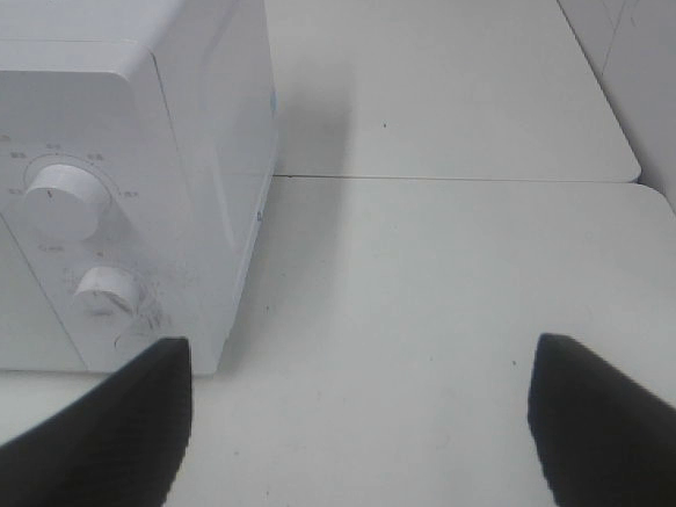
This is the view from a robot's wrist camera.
<question>Question for the scene: gripper goes 10 centimeters ahead in its facing direction — is the small round white timer dial at (66, 200) still beyond it?</question>
<answer>yes</answer>
<question>What's the left-right separation from the fingertips to the microwave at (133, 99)?</question>
<answer>10.1 centimeters to the left</answer>
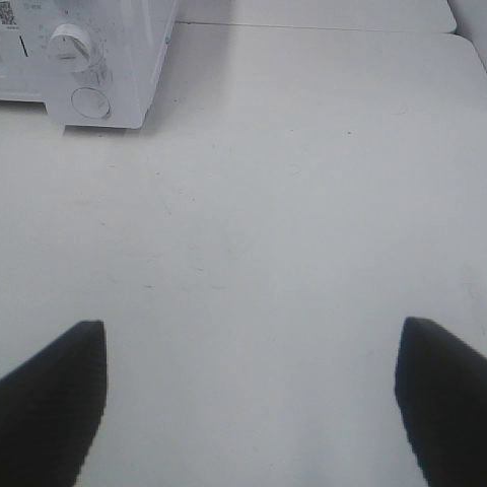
<question>Question for the scene: gripper goes 25 centimeters ahead in its facing direction — is the larger white power knob at (73, 51) still beyond it?</question>
<answer>yes</answer>
<question>What's the left-right separation from the fingertips to the larger white power knob at (73, 51)?</question>
<answer>14.5 centimeters to the left</answer>
